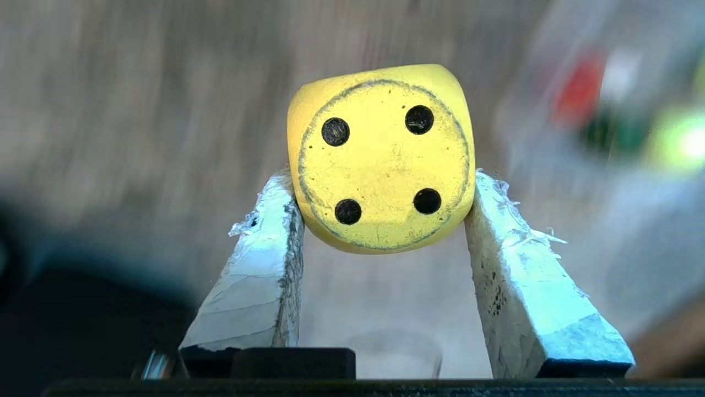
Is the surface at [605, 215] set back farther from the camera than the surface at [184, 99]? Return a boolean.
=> true
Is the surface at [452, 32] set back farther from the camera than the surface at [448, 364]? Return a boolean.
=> false
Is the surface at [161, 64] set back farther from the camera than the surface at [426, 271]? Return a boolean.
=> false
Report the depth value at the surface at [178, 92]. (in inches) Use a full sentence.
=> The camera sees the surface at [178, 92] at a depth of 13.2 in.
